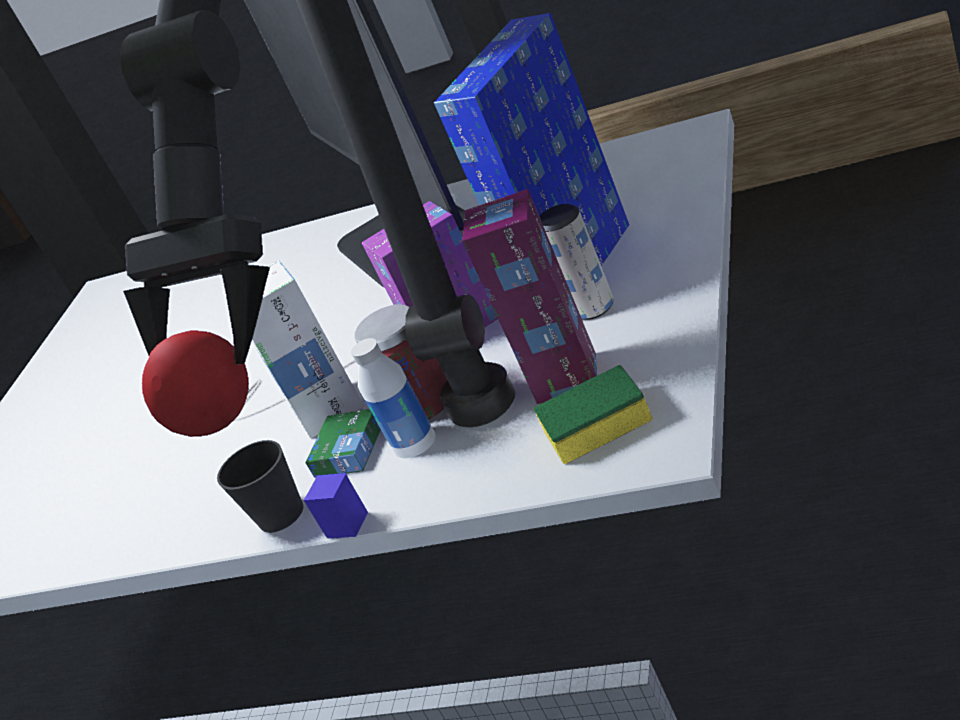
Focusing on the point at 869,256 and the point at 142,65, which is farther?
the point at 869,256

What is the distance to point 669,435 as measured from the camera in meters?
1.316

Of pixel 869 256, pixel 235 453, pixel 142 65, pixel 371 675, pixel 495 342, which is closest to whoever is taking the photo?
pixel 142 65

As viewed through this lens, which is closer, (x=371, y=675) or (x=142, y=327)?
(x=142, y=327)

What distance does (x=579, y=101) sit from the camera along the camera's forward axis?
5.187 ft

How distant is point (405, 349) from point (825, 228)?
142.7cm

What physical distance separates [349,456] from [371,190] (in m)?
0.304

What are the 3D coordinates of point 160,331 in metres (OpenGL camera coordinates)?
(-0.248, 0.022, -1.015)

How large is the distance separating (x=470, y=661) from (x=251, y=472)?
2.325 ft

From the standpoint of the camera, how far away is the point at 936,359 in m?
2.183

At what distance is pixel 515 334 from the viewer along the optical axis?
1.393 meters

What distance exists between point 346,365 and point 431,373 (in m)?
0.221

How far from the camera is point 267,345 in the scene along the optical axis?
1495mm

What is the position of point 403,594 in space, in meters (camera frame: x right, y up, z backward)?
(-0.130, -0.398, -2.221)

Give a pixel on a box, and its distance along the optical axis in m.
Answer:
(301, 354), 1.516 m

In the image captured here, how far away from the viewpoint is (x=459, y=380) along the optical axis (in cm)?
143.6

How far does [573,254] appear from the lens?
1.488m

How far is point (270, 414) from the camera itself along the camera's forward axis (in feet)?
5.404
